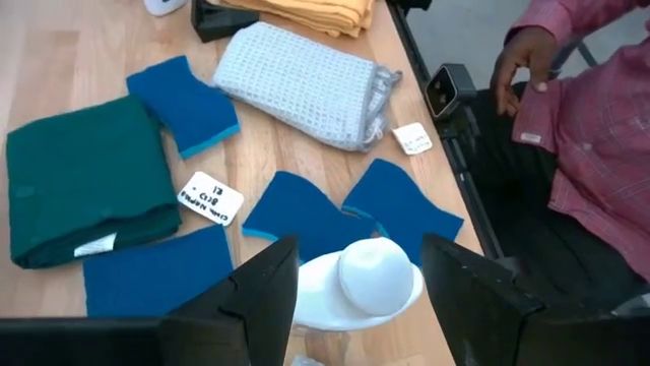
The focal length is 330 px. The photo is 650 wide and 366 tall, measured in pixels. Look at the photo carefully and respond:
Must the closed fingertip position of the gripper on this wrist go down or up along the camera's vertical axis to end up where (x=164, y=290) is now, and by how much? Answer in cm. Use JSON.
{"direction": "down", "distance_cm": 6.0}

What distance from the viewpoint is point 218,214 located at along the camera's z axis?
0.291m

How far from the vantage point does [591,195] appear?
19.74 inches

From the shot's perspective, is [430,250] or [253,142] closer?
[430,250]

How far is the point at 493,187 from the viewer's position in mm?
580

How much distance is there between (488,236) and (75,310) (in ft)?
1.193

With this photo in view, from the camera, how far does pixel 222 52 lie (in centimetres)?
36.9

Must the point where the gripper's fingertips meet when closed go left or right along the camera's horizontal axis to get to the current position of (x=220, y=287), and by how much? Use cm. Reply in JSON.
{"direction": "left", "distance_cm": 3.2}

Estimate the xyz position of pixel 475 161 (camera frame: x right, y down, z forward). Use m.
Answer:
(0.159, -0.027, 0.352)

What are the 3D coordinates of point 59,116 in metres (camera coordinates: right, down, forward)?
(-0.233, -0.061, 0.283)

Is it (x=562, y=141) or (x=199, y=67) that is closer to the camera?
(x=199, y=67)

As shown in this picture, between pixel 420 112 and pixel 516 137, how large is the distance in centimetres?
30.4

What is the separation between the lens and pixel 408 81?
0.397m

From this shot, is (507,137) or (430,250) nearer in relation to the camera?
(430,250)

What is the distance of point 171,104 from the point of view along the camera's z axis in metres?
0.313

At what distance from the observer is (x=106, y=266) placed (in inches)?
9.76

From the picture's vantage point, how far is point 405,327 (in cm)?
28.3

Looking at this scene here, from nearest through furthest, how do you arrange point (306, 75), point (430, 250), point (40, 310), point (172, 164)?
point (430, 250)
point (40, 310)
point (172, 164)
point (306, 75)

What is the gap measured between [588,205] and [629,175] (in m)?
0.073

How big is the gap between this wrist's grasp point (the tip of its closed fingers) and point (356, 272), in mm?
16

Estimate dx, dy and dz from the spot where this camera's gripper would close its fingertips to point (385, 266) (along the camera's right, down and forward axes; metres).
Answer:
(0.011, 0.010, 0.010)

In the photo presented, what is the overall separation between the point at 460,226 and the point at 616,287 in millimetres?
365

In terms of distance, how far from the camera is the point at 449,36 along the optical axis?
1.594 meters

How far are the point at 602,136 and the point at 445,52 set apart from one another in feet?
3.952

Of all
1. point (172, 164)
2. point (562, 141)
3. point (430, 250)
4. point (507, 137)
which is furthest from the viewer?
point (507, 137)

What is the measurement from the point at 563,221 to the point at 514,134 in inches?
6.55

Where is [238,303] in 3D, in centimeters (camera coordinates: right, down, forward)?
(-1.7, 2.2, 6.2)
